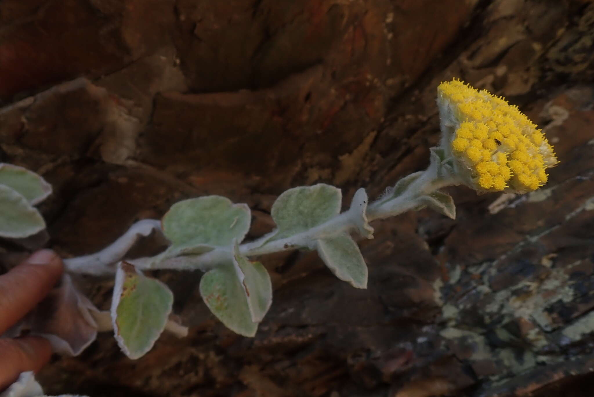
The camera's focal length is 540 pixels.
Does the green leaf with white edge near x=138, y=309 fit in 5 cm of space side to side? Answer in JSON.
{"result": true}
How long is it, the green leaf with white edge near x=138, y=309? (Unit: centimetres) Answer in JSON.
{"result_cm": 3.2}
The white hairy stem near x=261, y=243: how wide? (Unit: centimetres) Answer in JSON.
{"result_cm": 0.5}
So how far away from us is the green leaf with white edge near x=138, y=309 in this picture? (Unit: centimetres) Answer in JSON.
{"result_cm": 19.1}
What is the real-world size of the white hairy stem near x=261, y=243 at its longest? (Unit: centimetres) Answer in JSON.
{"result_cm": 13.7}
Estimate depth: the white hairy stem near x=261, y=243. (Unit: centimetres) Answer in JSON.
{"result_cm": 18.9}
